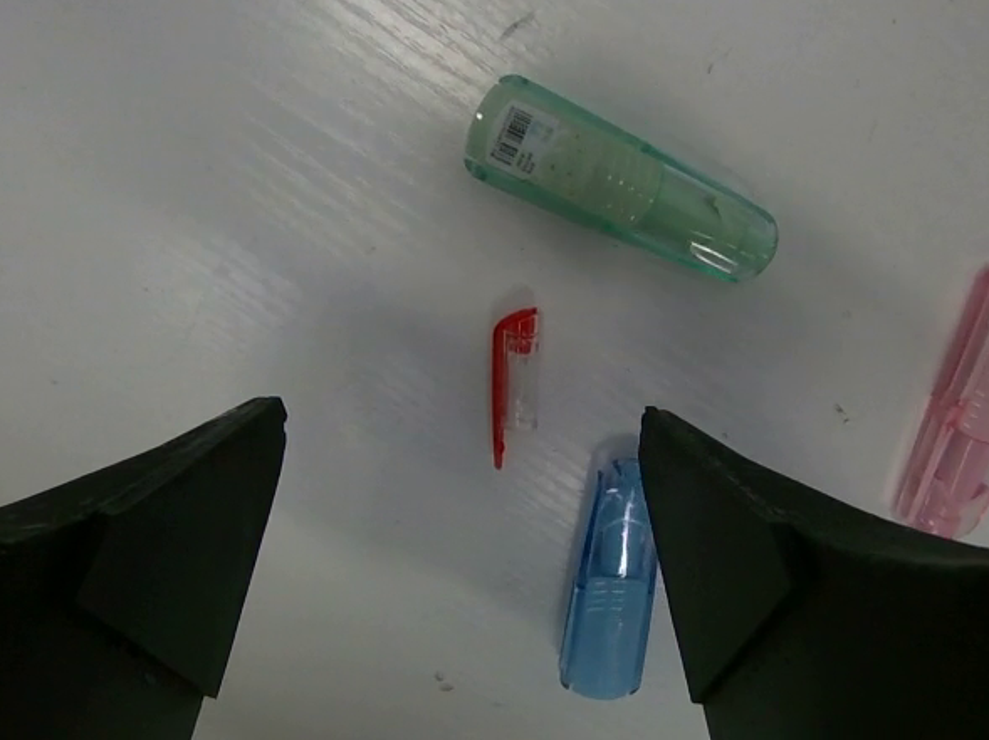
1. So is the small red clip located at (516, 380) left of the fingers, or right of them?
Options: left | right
right
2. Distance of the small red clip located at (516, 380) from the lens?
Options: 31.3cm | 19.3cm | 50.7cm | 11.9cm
19.3cm
